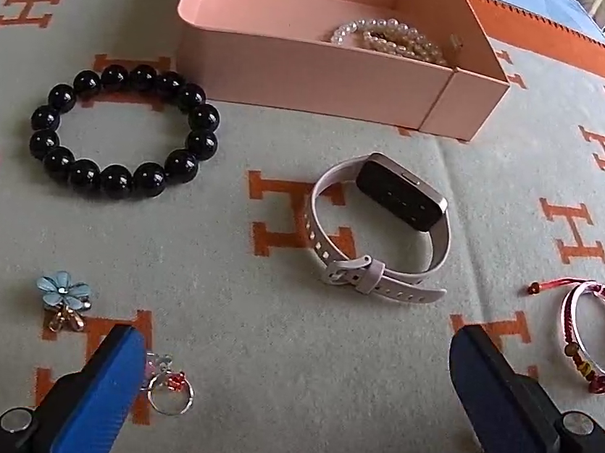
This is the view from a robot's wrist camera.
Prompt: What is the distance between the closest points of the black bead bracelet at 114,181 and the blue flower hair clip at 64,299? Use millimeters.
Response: 39 mm.

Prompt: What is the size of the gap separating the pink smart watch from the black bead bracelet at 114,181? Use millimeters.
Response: 48 mm.

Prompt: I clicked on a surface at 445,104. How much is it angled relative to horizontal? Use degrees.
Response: 90 degrees.

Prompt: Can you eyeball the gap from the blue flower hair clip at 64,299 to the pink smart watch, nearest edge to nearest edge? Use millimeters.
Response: 89 mm.

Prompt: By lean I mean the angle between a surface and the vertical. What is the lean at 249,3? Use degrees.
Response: 88 degrees.

